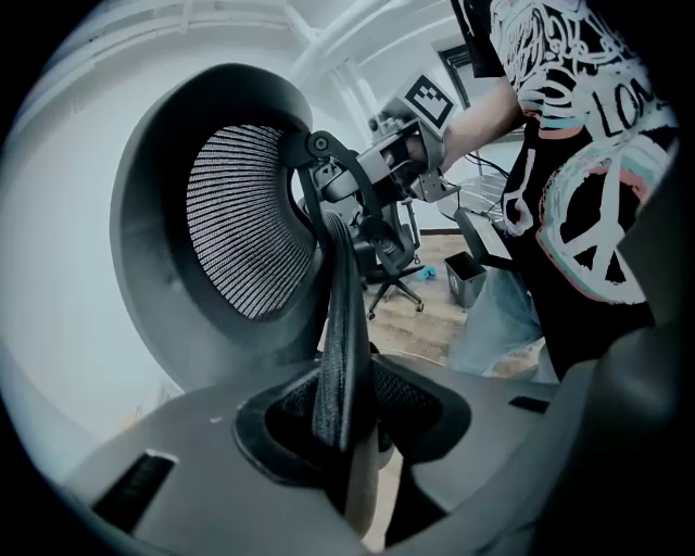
The surface at x=432, y=320 sits 103.9 centimetres from the camera.
The scene depth at the surface at x=421, y=174 is 17.4 centimetres.
The scene depth at the surface at x=311, y=142 is 13.6 centimetres.
Seen from the camera, the surface at x=397, y=154 lies at a depth of 15.7 centimetres.
